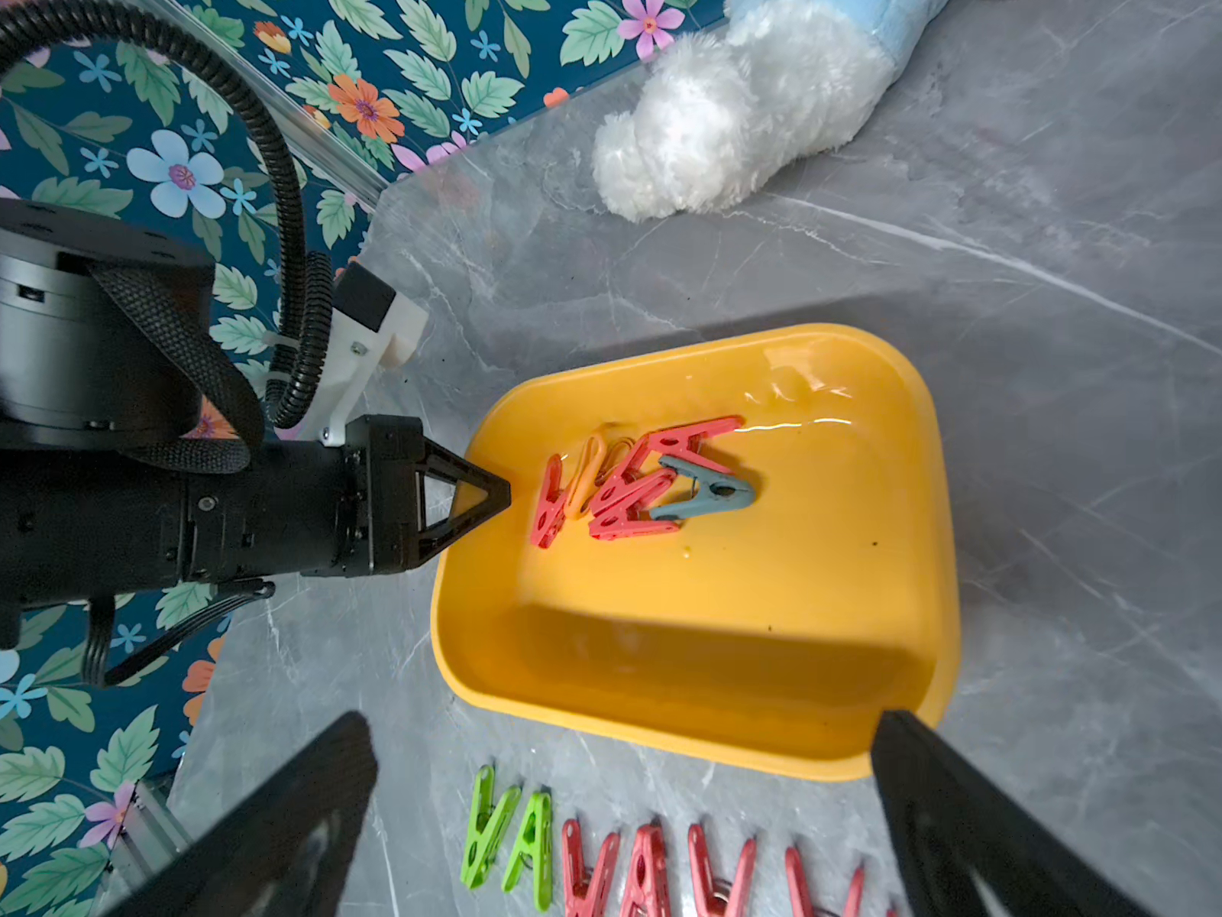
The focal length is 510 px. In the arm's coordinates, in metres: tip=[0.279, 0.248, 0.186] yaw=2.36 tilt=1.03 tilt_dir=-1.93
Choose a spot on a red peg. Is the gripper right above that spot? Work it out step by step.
Red peg: pixel (575, 886)
Going straight down, the gripper lands at: (819, 722)
Gap right in the image ≈ -0.136 m
Gap up in the image ≈ -0.074 m
Image right, in the arm's axes = (cos(yaw), sin(yaw)) = (cos(2.36), sin(2.36)) = (-0.710, 0.704)
Image up, in the arm's axes = (-sin(yaw), cos(yaw)) = (-0.704, -0.710)
Move = gap right · image right + gap up · image up = -0.136 · (-0.710, 0.704) + (-0.074) · (-0.704, -0.710) = (0.149, -0.043) m
Target = tip + move = (0.279, 0.248) + (0.149, -0.043) = (0.428, 0.205) m
Distance to move = √(0.149² + (-0.043)²) = 0.155 m
Lined up (within 0.02 m)? 0.155 ≥ 0.02, so no
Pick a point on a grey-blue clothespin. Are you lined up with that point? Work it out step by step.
Grey-blue clothespin: pixel (722, 494)
Going straight down, the gripper lands at: (819, 722)
Gap right in the image ≈ -0.035 m
Gap up in the image ≈ 0.102 m
Image right, in the arm's axes = (cos(yaw), sin(yaw)) = (cos(2.36), sin(2.36)) = (-0.710, 0.704)
Image up, in the arm's axes = (-sin(yaw), cos(yaw)) = (-0.704, -0.710)
Move = gap right · image right + gap up · image up = -0.035 · (-0.710, 0.704) + 0.102 · (-0.704, -0.710) = (-0.047, -0.097) m
Target = tip + move = (0.279, 0.248) + (-0.047, -0.097) = (0.232, 0.151) m
Distance to move = √((-0.047)² + (-0.097)²) = 0.108 m
Lined up (within 0.02 m)? 0.108 ≥ 0.02, so no
